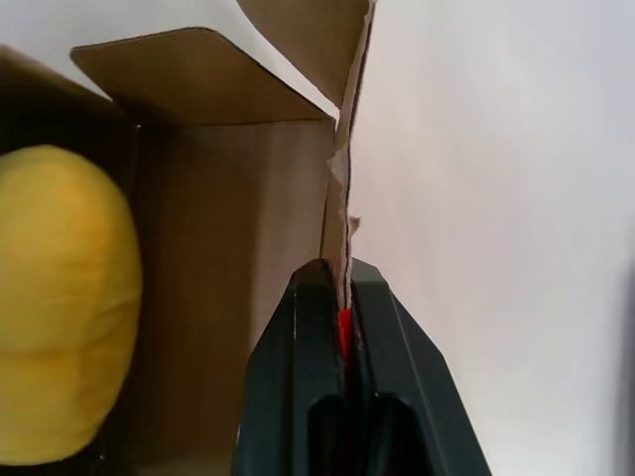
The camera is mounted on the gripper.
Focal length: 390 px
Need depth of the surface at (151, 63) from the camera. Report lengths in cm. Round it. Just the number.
11

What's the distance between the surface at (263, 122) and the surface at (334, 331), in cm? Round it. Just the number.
10

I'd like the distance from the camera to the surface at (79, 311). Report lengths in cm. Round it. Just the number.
10

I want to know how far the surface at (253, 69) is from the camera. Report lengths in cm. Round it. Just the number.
11

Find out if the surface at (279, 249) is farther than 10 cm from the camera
yes

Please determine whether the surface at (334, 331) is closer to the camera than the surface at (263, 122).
yes

